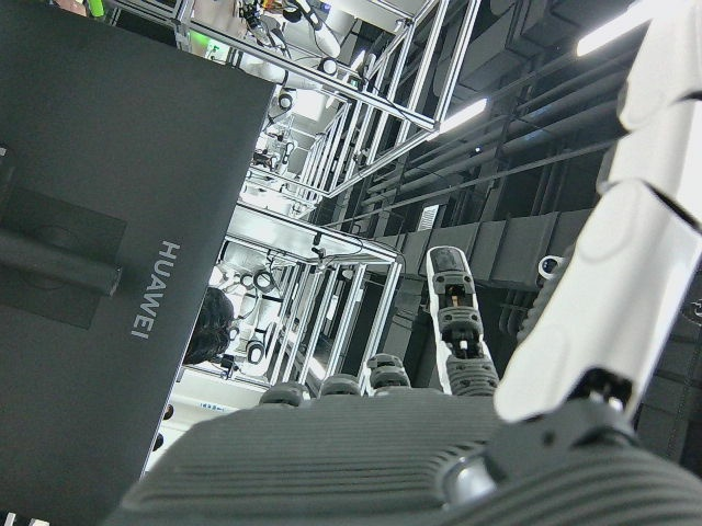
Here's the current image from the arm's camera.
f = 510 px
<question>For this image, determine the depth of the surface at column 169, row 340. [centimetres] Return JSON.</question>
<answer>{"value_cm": 54.8}</answer>
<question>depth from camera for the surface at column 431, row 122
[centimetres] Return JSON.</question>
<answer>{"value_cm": 231.8}</answer>
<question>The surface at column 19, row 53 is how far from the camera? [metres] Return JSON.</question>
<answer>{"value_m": 0.542}</answer>
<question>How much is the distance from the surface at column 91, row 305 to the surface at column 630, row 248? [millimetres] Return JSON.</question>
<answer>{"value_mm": 550}</answer>
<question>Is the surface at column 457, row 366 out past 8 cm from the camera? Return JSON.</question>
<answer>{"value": true}</answer>
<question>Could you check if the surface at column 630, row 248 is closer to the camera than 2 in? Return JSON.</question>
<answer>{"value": false}</answer>
